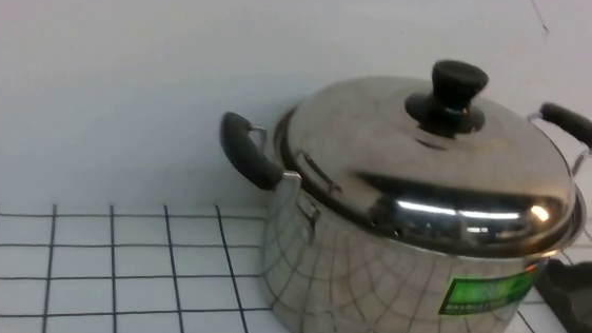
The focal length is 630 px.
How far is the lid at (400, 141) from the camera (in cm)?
45.2
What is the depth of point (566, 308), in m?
0.558
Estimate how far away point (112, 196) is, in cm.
59.3
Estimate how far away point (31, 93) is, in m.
0.520
